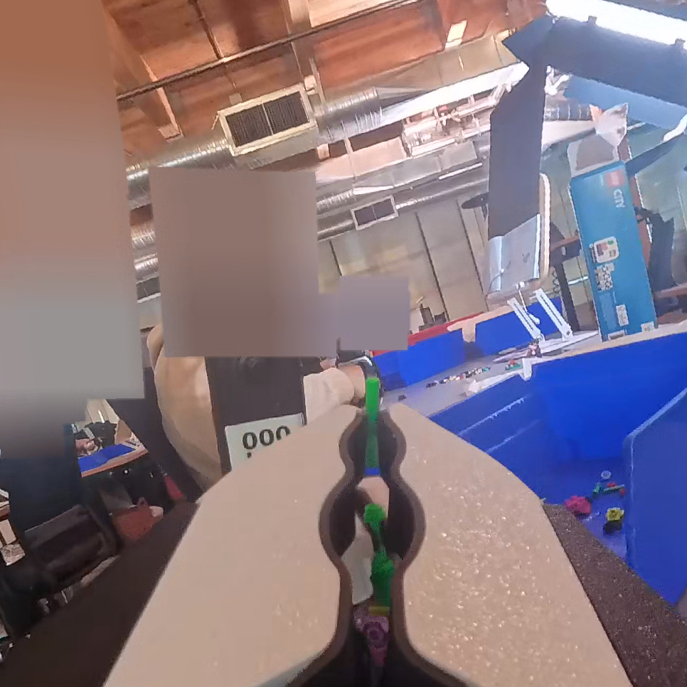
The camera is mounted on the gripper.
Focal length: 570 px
| viewer distance to the spot at (321,43) | 506.8 centimetres |
| farther target (the spot at (414,90), the spot at (279,678)) | The spot at (414,90) |
| the spot at (279,678) to the spot at (587,34) dist | 98.4 centimetres |
| deeper of the spot at (528,568) and the spot at (587,34) | The spot at (587,34) |
| distance from camera to the spot at (268,496) | 9.5 centimetres |
